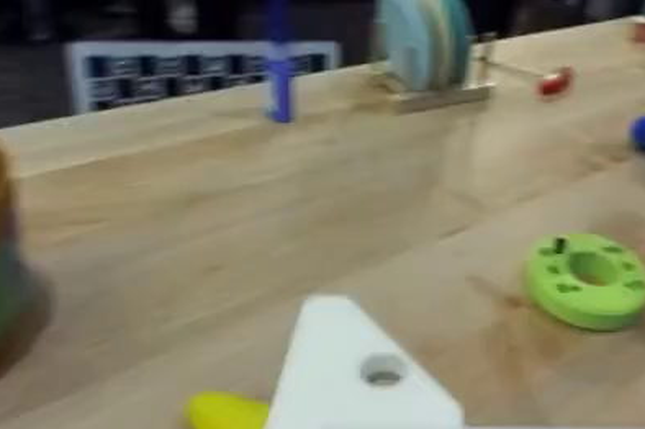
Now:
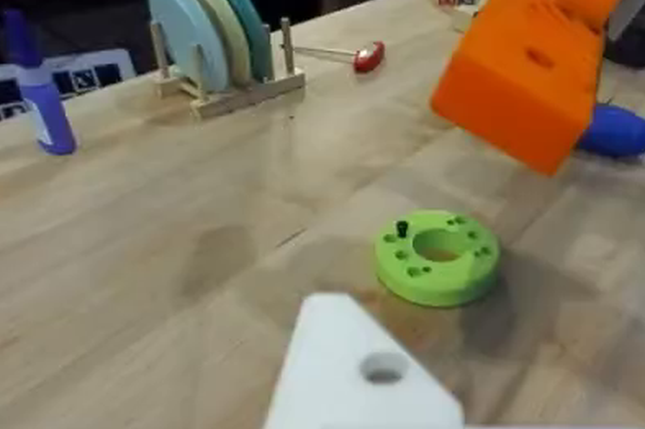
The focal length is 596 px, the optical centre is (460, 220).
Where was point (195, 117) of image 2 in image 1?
[392, 109]
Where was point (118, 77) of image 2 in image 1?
[326, 65]
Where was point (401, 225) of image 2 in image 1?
[559, 241]
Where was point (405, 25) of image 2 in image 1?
[596, 55]
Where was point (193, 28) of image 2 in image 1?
[410, 31]
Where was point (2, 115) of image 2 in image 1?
[230, 83]
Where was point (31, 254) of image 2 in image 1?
[245, 199]
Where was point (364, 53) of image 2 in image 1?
[552, 76]
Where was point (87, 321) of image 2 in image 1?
[277, 264]
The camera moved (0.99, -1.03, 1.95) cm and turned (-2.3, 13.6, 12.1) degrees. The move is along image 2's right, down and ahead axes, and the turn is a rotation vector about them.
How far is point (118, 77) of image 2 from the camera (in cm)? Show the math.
In image 1: (326, 65)
Lens distortion: small
With the camera's turn undone = (326, 65) rotated by (2.3, -13.6, -12.1) degrees = (127, 74)
Disparity in x = 127 − 118 = 9 px, too small to triangulate
Depth by eye ≈ 147.5 cm
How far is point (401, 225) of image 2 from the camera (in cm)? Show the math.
In image 1: (559, 241)
Lens distortion: small
With the camera's turn undone = (559, 241) rotated by (2.3, -13.6, -12.1) degrees = (417, 211)
Disparity in x = 417 − 401 = 16 px
Pixels from centre = 417 − 460 = -43 px
Depth = (focal length × move right − pixels from centre × move ahead) / disparity = (596 × 0.99 − (-43) × 1.95) / 16 = (590.04 − (-83.85)) / 16 = 673.89 / 16 = 42.1 cm
